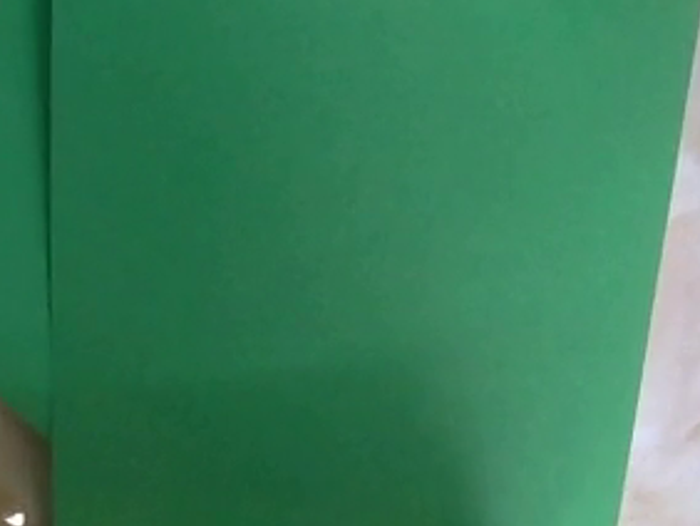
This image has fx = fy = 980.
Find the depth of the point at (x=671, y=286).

14.5 cm

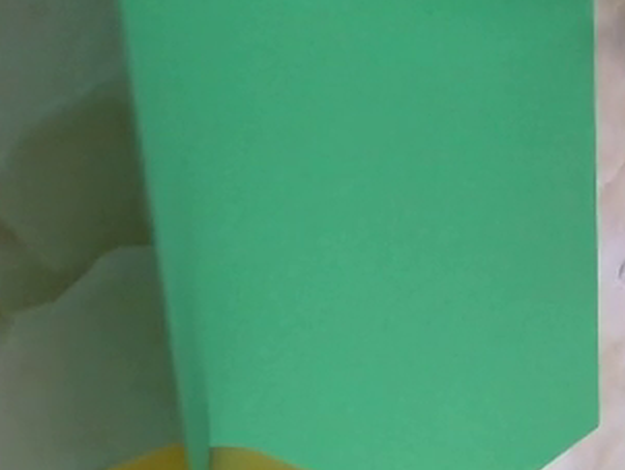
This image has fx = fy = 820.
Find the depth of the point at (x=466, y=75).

17.2 cm

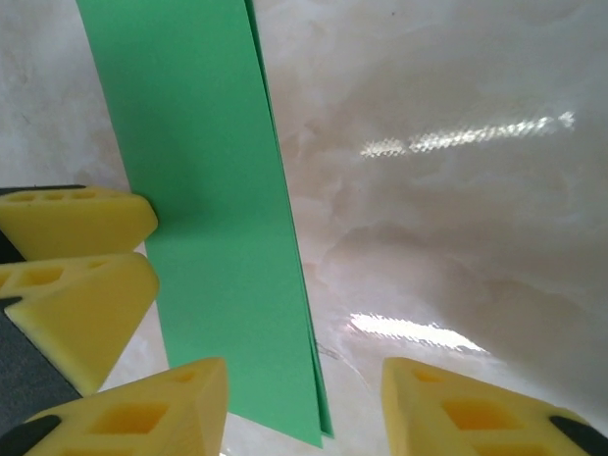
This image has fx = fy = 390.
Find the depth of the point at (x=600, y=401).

8.4 cm

